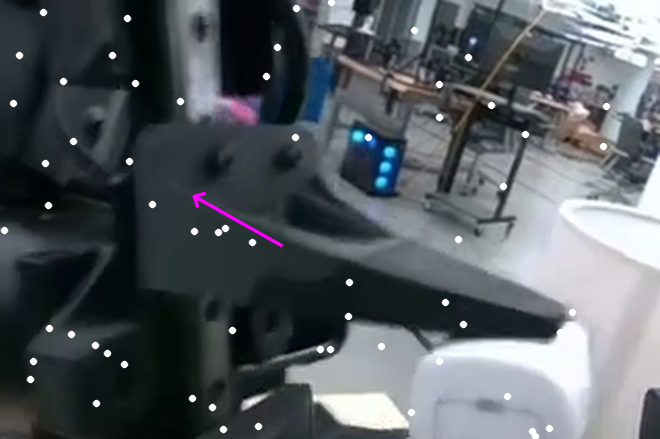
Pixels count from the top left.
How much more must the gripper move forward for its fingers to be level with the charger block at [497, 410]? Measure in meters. 0.010 meters
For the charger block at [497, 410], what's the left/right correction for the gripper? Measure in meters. 0.004 meters to the right
